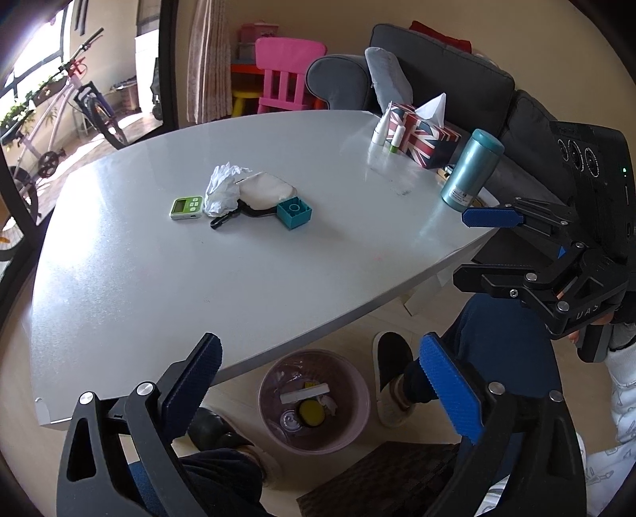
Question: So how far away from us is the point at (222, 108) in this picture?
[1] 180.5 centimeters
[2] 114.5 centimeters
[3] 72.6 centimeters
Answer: [2] 114.5 centimeters

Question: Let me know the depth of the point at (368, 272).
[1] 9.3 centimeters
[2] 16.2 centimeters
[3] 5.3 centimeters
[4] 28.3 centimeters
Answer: [4] 28.3 centimeters

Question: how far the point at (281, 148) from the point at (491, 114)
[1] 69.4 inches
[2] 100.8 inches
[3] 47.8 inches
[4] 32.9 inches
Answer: [3] 47.8 inches

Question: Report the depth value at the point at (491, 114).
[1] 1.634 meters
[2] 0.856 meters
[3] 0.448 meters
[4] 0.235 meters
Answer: [2] 0.856 meters

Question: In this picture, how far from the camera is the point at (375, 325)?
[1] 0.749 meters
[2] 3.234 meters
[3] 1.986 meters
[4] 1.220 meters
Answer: [1] 0.749 meters

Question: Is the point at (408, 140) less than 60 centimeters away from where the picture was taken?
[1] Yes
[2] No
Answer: [1] Yes

